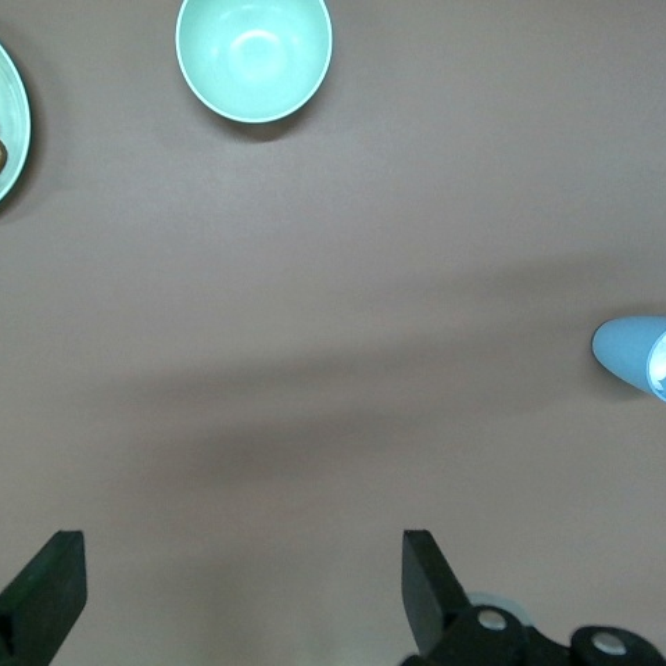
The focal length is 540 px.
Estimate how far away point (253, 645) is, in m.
0.633
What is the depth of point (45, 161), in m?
0.523
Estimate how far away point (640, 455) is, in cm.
60.7
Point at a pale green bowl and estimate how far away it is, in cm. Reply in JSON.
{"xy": [254, 56], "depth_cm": 50.6}
